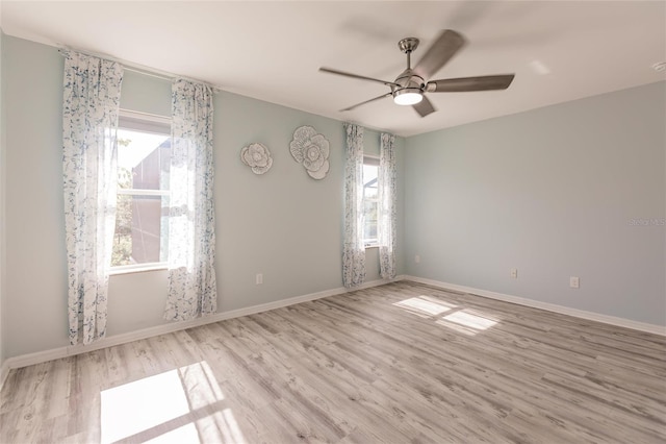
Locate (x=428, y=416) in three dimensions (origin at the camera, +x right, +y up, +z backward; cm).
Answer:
(58, -119, -184)

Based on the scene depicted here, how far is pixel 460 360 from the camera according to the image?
100 inches

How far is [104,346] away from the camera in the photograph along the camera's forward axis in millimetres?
2725

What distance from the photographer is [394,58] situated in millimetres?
2695

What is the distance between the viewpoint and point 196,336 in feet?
9.89

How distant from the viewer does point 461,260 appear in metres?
4.76

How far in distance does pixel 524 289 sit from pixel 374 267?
7.11ft

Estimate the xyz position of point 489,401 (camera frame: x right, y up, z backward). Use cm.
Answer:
(103, -119, -198)

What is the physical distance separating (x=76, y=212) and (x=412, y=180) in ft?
15.4

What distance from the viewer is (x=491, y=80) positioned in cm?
226

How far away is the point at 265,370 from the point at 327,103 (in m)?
3.10

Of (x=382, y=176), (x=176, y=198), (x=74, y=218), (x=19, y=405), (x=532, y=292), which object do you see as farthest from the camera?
(x=382, y=176)

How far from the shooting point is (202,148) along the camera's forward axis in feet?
10.5

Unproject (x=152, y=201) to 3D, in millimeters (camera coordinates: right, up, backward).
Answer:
(-1843, 207, -3061)

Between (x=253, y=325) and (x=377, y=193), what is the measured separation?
9.81 feet

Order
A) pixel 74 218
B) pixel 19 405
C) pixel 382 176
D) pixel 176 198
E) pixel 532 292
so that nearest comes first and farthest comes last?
pixel 19 405, pixel 74 218, pixel 176 198, pixel 532 292, pixel 382 176

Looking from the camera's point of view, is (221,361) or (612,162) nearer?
(221,361)

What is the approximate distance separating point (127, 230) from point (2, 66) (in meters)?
1.52

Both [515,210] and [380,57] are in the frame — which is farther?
[515,210]

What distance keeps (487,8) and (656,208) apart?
296 cm

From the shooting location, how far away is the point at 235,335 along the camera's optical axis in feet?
9.96

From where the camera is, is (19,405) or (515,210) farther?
(515,210)

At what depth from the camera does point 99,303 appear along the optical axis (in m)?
2.62
